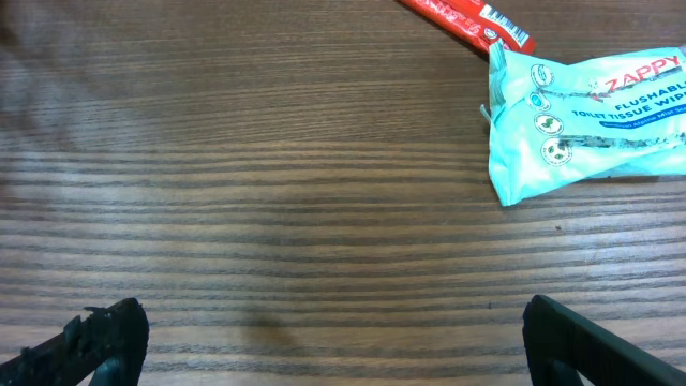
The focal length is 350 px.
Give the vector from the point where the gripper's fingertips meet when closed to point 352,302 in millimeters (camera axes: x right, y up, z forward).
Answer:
(5, -18, 71)

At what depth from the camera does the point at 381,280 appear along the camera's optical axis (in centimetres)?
17.0

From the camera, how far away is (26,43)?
0.184 m

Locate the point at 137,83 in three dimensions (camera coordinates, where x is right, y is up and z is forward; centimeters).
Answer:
(-11.0, 5.9, 18.4)

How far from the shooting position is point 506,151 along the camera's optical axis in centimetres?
17.3

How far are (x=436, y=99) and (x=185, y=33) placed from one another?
0.482ft

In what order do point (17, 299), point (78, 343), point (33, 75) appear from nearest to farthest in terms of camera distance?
point (78, 343), point (17, 299), point (33, 75)

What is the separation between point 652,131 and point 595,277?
3.06 inches

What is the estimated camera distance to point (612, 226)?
7.45 inches

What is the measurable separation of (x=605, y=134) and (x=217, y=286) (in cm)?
20.1

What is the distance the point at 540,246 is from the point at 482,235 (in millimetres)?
32

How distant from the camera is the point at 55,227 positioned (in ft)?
0.531

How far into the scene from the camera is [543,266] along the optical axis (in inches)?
7.08

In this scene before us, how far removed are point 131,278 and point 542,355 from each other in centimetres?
16.5

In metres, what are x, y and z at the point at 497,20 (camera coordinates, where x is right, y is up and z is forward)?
(0.091, 0.103, 0.205)

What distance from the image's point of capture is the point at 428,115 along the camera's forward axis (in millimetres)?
196

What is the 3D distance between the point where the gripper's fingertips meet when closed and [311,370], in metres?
0.079

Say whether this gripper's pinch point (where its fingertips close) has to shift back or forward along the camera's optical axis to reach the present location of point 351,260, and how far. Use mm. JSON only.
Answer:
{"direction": "forward", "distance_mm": 76}

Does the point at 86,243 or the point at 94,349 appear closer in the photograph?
the point at 94,349

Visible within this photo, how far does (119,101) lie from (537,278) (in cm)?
23.6

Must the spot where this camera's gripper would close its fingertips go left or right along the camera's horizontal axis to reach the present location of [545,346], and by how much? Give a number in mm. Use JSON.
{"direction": "right", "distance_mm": 48}

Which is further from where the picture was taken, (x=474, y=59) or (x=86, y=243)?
(x=474, y=59)

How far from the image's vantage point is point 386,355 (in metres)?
0.162

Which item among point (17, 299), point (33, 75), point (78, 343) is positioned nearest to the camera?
point (78, 343)

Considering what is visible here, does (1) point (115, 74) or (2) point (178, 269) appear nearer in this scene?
(2) point (178, 269)

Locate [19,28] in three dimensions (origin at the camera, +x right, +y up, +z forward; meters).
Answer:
(-0.174, 0.089, 0.186)

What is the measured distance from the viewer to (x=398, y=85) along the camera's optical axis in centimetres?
19.9
